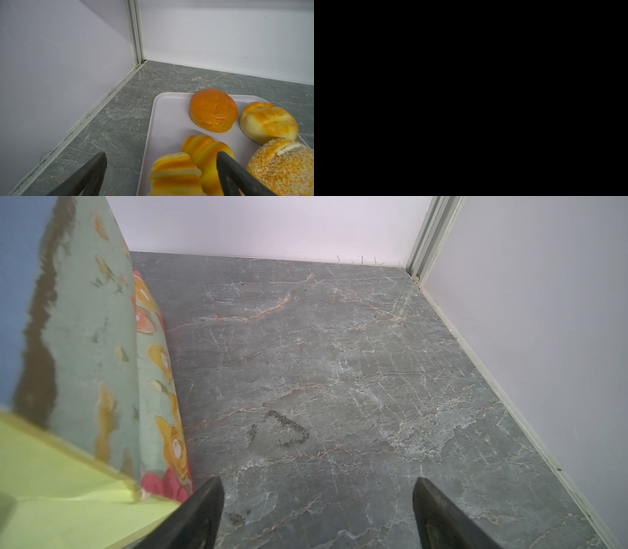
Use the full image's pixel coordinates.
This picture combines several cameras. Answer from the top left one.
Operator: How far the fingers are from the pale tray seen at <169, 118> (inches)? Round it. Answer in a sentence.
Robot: The distance separating the pale tray seen at <169, 118> from the fingertips is 6 in.
